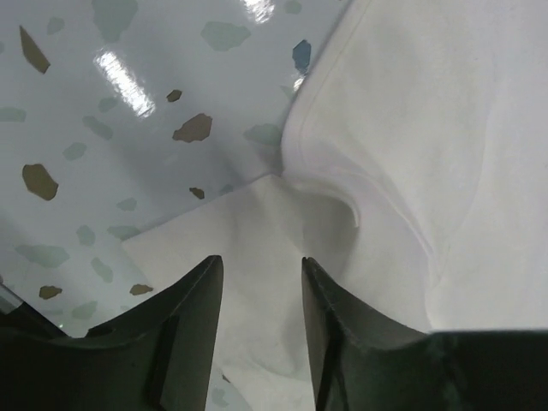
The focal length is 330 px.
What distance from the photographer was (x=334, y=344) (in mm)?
69

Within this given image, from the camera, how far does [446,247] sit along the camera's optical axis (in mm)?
213

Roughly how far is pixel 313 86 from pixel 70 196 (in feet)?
0.44

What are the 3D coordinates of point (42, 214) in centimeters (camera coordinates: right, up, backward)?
(-12.0, -0.3, -16.8)

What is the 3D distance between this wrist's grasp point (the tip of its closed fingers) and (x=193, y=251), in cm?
5.6

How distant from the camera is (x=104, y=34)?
0.470 ft

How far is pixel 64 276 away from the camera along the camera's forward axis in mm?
182

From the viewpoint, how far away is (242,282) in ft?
0.66

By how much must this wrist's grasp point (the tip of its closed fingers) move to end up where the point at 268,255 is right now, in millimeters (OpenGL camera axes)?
(2, -3, -47)

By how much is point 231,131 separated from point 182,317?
0.350 ft

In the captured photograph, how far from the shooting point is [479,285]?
22.9 centimetres

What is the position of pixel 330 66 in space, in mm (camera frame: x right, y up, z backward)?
(25, 69, -162)

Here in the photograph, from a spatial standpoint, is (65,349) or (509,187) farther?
(509,187)

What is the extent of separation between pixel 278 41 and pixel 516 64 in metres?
0.13

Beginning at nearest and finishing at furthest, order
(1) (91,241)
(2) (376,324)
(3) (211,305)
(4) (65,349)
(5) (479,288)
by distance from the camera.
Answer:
(4) (65,349), (2) (376,324), (3) (211,305), (1) (91,241), (5) (479,288)

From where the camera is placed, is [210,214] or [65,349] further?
[210,214]

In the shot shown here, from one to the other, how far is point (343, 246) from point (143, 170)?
0.360ft

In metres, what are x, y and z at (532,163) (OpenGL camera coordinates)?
(0.153, 0.027, -0.200)

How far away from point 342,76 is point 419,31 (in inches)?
1.70

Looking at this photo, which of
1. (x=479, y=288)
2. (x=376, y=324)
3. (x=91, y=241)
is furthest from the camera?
(x=479, y=288)

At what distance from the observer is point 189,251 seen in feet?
0.61

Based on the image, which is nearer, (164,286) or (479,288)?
(164,286)

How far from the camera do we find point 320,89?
0.17 metres

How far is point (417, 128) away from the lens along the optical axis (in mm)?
180

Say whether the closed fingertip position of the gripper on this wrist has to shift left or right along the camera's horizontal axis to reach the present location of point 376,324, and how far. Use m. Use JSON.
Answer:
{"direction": "right", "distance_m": 0.030}

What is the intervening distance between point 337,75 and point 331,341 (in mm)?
134

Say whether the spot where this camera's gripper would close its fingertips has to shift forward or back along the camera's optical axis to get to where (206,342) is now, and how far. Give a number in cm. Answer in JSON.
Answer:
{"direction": "back", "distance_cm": 3.9}
